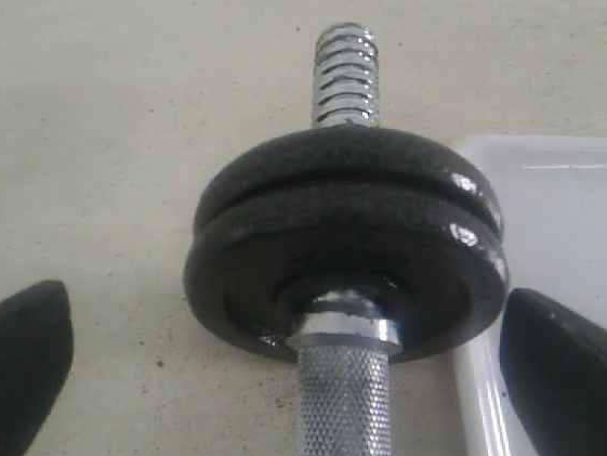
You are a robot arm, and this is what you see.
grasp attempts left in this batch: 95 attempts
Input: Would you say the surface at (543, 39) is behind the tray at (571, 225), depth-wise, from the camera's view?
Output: yes
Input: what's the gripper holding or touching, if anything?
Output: It doesn't appear to be holding anything.
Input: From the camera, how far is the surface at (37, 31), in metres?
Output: 0.225
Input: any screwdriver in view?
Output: No, none in view.
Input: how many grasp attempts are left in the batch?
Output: There are 95 attempts left.
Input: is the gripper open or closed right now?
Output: It's open, with the two fingers far apart.
